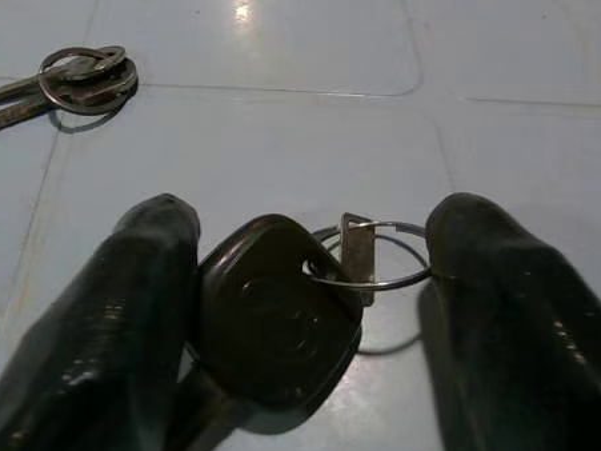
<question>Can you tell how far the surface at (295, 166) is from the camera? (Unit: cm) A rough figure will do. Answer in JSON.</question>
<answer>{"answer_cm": 14}</answer>
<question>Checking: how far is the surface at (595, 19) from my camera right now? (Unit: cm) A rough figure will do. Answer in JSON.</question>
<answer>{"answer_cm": 17}</answer>
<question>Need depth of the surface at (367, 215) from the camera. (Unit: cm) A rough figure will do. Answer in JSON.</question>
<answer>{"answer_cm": 13}</answer>
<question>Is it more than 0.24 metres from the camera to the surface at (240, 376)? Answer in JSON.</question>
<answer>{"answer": false}</answer>
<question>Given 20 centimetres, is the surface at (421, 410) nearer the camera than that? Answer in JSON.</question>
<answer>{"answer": true}</answer>
